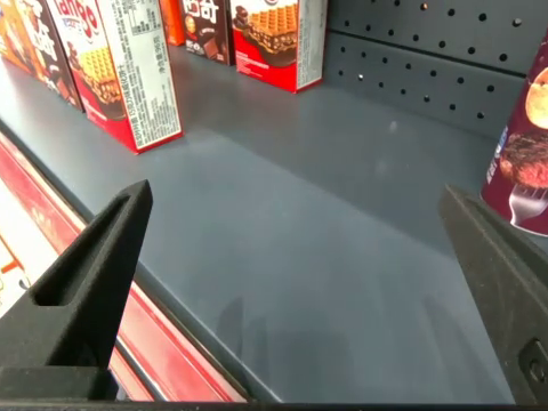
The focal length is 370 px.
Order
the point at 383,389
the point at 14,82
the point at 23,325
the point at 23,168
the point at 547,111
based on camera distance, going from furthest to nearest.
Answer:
the point at 14,82
the point at 23,168
the point at 547,111
the point at 383,389
the point at 23,325

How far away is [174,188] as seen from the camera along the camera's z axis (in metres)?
0.289

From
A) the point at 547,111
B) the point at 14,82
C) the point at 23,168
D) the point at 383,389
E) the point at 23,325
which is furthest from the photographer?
the point at 14,82

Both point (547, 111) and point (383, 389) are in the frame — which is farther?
point (547, 111)

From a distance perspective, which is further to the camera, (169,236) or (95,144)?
(95,144)

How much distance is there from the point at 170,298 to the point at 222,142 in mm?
165

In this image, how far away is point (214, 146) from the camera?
0.333 m

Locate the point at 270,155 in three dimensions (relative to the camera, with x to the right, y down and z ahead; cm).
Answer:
(-0.4, -4.3, 32.3)

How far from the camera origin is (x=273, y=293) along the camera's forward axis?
0.719 ft

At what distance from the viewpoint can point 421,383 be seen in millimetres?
187

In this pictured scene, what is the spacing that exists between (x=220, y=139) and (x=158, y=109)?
0.197 feet

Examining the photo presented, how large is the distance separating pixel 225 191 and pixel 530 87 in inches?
8.30

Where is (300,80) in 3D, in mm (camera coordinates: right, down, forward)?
(29, -137, 408)

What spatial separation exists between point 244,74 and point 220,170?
0.190m

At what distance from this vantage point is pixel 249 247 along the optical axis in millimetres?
246

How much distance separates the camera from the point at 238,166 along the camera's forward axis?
0.311 metres

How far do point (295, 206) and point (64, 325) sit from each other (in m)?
0.213

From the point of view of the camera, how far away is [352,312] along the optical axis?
213 millimetres

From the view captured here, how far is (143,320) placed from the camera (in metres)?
0.214

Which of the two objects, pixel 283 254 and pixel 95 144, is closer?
pixel 283 254

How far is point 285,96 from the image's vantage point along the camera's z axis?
406 millimetres

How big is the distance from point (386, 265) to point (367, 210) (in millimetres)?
48

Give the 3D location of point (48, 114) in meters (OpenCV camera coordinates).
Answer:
(-0.227, -0.092, 0.373)
